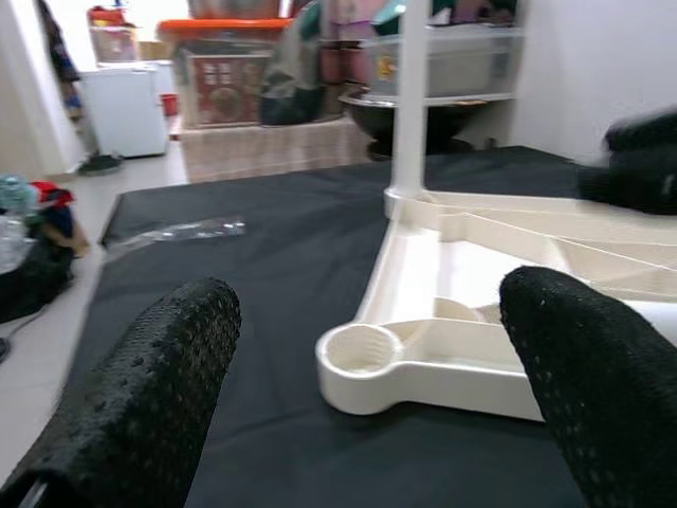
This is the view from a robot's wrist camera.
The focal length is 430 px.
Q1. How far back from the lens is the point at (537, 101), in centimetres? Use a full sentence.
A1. The point at (537, 101) lies at roughly 84.4 cm from the camera.

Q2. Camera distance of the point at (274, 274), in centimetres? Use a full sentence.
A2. Relative to the camera, the point at (274, 274) sits at a depth of 43.3 cm.

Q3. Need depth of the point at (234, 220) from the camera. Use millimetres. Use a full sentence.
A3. The point at (234, 220) is at a depth of 559 mm.

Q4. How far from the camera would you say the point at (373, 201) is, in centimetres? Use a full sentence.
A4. In this image, the depth of the point at (373, 201) is roughly 61.0 cm.

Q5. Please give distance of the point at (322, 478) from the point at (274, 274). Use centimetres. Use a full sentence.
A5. The point at (322, 478) and the point at (274, 274) are 23.0 cm apart.

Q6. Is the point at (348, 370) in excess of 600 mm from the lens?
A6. no

